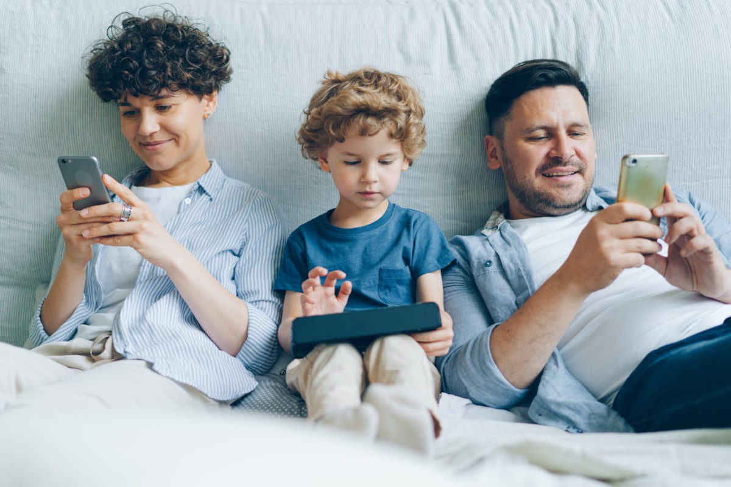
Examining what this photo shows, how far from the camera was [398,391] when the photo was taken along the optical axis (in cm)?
79

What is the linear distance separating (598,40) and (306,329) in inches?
43.3

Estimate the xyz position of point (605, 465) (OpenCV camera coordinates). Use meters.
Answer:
(0.32, 0.29, 0.80)

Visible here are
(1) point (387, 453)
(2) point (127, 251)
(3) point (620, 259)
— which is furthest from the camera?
(2) point (127, 251)

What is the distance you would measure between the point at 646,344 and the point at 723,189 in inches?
24.2

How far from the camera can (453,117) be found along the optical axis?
153 centimetres

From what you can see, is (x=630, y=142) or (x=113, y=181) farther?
(x=630, y=142)

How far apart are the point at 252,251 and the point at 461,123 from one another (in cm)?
61

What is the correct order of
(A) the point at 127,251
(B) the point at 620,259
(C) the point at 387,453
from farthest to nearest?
(A) the point at 127,251 > (B) the point at 620,259 > (C) the point at 387,453

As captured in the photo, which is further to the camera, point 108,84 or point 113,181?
point 108,84

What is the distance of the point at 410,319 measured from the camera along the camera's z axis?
1.01 metres

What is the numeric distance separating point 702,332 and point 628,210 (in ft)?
0.83

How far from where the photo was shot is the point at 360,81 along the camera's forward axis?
1.32 m

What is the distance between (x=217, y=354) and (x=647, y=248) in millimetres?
840

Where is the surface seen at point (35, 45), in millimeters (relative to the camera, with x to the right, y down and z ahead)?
(-852, -510, 1555)

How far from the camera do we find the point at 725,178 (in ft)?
4.97

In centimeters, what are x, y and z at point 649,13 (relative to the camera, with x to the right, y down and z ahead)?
(73, -59, 154)

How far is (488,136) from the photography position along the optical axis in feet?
4.92

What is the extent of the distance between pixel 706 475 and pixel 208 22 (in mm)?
1467

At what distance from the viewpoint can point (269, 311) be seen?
52.5 inches

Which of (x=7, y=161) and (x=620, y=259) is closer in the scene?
(x=620, y=259)

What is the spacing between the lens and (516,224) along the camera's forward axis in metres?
1.44

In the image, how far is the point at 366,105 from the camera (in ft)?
4.04
